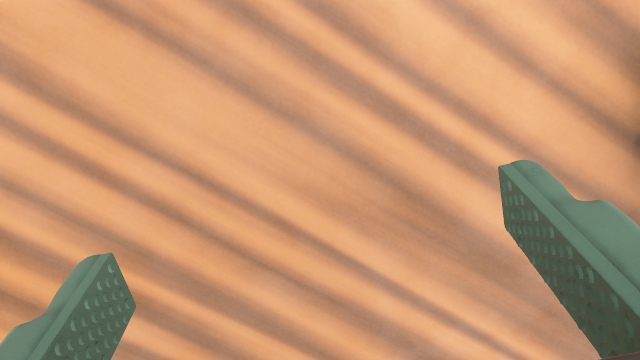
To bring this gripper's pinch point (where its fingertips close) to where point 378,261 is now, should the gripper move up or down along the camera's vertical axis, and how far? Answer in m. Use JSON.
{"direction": "down", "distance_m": 0.030}

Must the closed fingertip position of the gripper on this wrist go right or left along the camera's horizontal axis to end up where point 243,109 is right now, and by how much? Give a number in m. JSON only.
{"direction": "left", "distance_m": 0.035}

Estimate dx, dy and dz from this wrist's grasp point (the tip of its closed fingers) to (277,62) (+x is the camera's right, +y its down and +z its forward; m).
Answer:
(-0.018, -0.075, 0.106)

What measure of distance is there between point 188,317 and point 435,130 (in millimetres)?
181

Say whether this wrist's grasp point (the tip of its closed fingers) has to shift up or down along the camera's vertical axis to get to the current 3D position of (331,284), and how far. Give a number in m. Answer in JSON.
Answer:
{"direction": "down", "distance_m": 0.044}

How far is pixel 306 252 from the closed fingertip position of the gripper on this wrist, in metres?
0.151

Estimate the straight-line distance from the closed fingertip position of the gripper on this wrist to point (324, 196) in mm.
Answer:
136

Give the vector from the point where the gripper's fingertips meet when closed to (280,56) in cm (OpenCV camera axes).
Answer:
(-1.6, -7.7, 10.5)

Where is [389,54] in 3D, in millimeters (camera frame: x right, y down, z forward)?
(34, -62, 258)

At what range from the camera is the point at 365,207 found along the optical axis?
0.290 m

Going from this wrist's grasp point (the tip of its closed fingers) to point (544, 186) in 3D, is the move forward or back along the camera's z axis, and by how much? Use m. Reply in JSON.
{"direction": "back", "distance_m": 0.026}

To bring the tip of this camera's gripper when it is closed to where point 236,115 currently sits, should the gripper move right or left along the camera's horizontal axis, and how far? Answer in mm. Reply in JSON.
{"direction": "left", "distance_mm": 39}

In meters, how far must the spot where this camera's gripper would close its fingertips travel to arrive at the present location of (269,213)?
0.141

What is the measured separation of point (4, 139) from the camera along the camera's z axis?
0.269 metres

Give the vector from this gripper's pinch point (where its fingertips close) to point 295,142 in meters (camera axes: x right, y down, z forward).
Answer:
(-0.009, -0.037, 0.123)

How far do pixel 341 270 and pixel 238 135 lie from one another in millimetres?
99

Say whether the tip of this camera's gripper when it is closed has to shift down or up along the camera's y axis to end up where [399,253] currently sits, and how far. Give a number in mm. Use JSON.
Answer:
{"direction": "down", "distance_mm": 25}

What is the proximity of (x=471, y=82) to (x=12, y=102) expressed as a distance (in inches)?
9.05

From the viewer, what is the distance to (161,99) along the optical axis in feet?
0.865

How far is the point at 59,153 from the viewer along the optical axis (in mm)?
273
